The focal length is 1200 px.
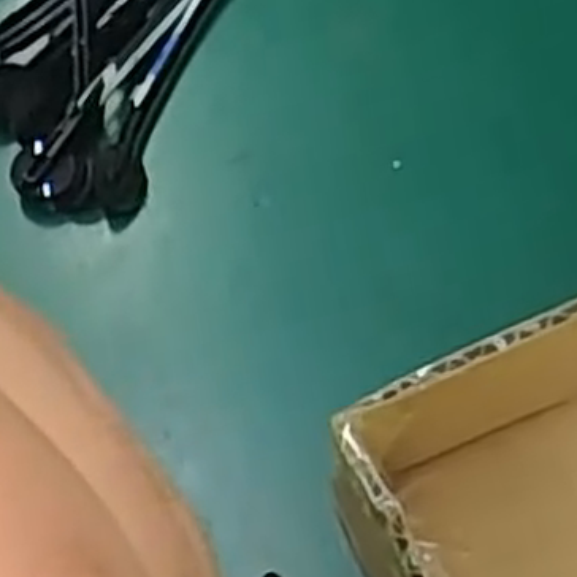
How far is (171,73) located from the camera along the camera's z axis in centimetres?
29.0

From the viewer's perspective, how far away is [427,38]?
299 mm

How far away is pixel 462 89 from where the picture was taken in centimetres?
29.3

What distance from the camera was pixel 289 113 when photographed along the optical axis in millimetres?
289

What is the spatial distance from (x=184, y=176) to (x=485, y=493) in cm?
10.1

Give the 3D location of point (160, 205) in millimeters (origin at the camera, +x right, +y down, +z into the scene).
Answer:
(-30, -19, 279)

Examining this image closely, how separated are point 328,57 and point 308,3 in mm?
17

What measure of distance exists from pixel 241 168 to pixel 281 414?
6.1 cm

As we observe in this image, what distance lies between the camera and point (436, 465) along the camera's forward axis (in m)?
0.246

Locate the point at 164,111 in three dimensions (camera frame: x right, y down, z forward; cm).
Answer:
(-3.0, -4.2, 28.7)

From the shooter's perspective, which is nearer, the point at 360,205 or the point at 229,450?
the point at 229,450

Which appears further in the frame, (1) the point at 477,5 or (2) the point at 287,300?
(1) the point at 477,5

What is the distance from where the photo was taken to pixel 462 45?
298 mm

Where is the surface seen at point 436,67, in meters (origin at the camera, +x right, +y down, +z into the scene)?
(0.036, -0.054, 0.294)

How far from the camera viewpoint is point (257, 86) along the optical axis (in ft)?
0.955

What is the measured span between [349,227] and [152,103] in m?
0.056

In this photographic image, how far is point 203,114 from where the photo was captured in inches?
11.31

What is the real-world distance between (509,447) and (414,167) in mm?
73

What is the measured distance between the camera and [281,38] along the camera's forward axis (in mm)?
297

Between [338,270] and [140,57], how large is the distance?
0.229ft

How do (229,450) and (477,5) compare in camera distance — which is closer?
(229,450)
